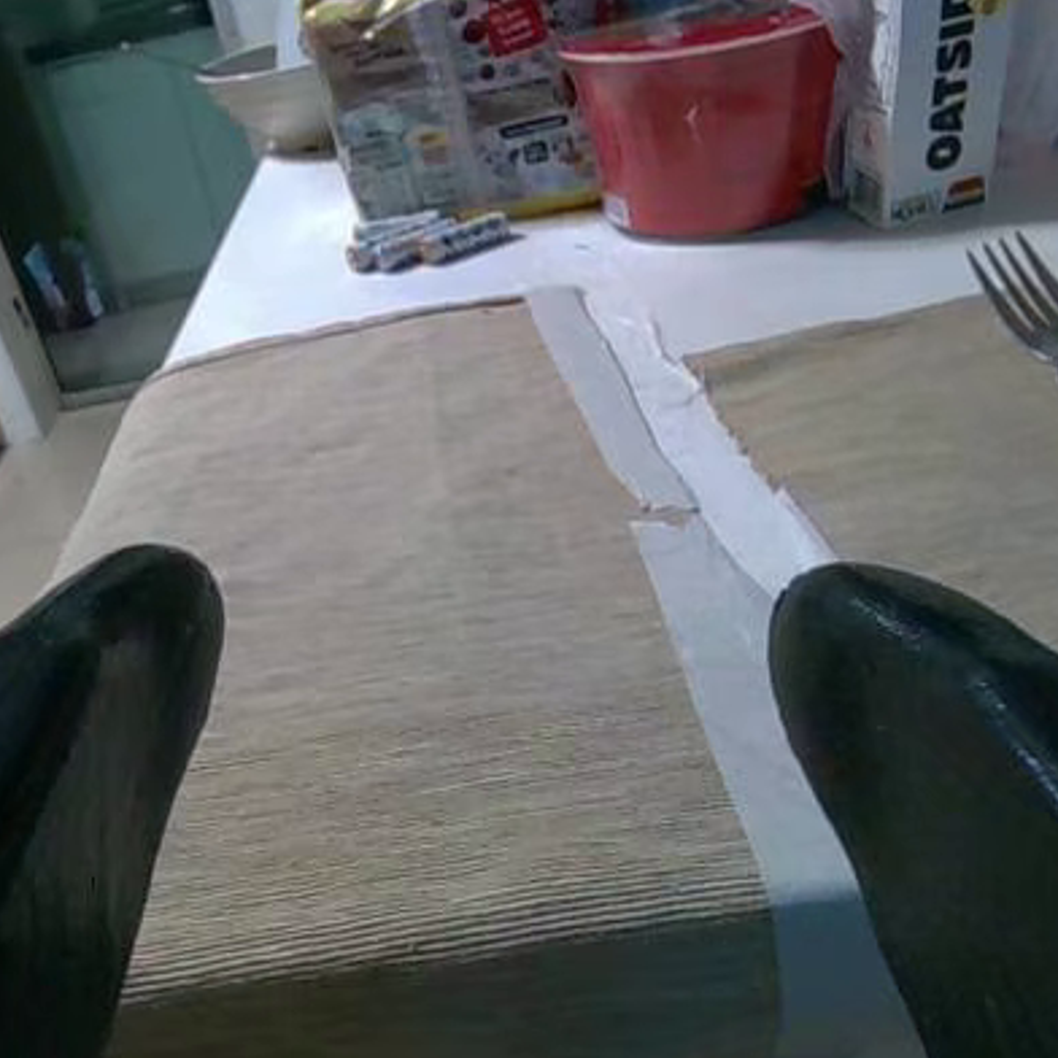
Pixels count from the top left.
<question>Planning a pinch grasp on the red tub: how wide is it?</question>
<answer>About 9.9 cm, judging by the image.</answer>
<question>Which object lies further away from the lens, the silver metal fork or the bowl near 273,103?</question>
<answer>It's the bowl.</answer>
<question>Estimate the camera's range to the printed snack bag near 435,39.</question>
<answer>52.4 cm, roughly.</answer>
